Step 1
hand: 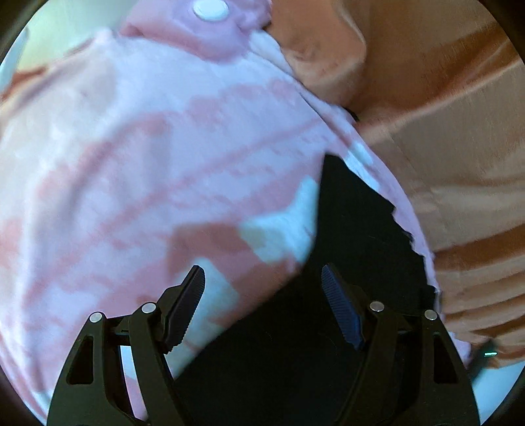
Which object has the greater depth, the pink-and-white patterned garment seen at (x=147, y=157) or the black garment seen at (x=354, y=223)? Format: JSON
{"result": "black garment"}
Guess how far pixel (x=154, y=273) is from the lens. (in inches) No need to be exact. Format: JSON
{"result_in": 5}
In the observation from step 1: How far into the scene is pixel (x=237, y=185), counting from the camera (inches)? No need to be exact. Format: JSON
{"result_in": 7}
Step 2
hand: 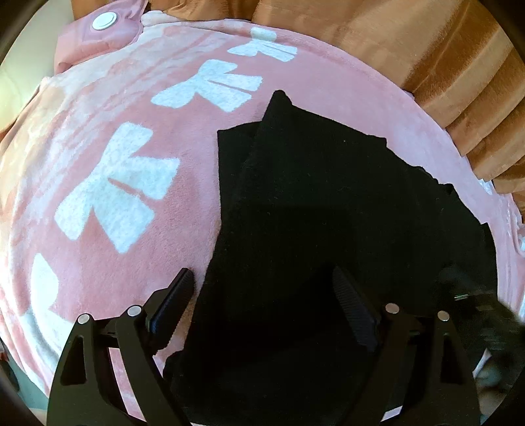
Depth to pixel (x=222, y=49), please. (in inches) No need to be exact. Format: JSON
{"result_in": 9}
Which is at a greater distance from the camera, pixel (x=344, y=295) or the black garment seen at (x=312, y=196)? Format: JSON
{"result": "black garment seen at (x=312, y=196)"}
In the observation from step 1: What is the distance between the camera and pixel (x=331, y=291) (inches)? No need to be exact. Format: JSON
{"result_in": 4}
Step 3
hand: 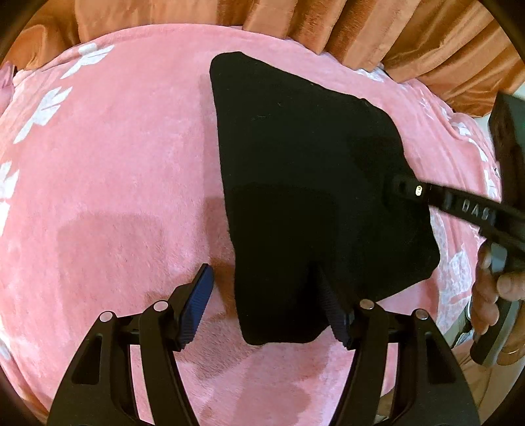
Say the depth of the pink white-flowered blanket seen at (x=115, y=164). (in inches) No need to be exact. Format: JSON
{"result_in": 5}
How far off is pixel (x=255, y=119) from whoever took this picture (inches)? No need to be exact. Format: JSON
{"result_in": 6}
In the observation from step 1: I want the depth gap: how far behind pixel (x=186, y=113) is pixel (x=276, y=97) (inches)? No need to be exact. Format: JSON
{"result_in": 2}
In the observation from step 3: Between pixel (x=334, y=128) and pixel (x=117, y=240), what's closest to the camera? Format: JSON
{"result": "pixel (x=117, y=240)"}
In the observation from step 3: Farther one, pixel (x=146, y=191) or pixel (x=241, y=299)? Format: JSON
{"result": "pixel (x=146, y=191)"}
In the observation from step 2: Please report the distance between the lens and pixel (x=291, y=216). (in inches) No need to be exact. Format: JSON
{"result_in": 5}
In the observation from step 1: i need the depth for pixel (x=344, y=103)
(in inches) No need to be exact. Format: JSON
{"result_in": 11}
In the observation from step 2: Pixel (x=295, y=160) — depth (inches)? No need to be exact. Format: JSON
{"result_in": 6}
